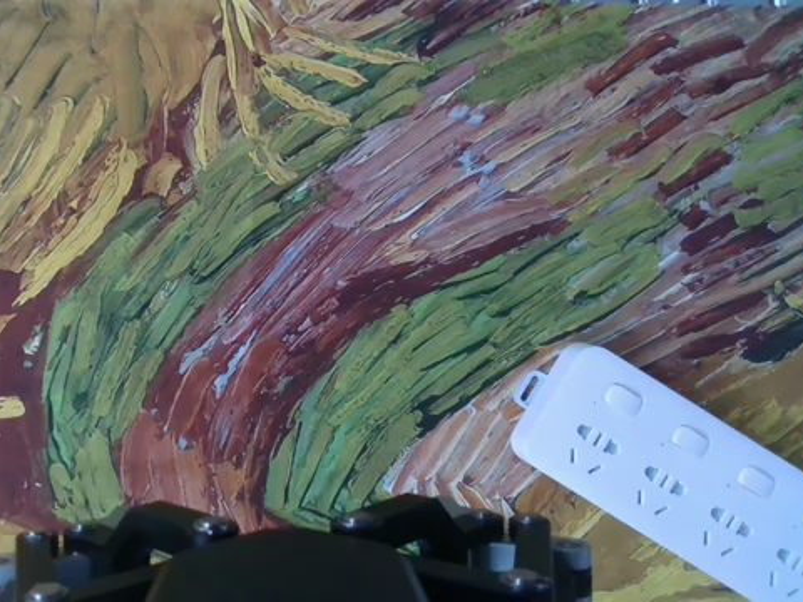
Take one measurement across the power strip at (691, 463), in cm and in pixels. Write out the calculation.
Actual span ≈ 7.1 cm
Edges: (647, 535), (719, 420)
Span in pixels = √((719 - 647)² + (535 - 420)²) = 136 px
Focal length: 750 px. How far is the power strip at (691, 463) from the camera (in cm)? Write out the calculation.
Distance = focal length · actual span / span in pixels = 750 · 7.1 / 136 = 39.2 cm
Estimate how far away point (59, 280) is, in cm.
42.2
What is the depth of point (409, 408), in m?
0.425
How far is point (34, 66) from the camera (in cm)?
42.3
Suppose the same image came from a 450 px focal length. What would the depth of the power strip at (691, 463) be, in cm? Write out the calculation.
Distance = focal length · actual span / span in pixels = 450 · 7.1 / 136 = 23.5 cm
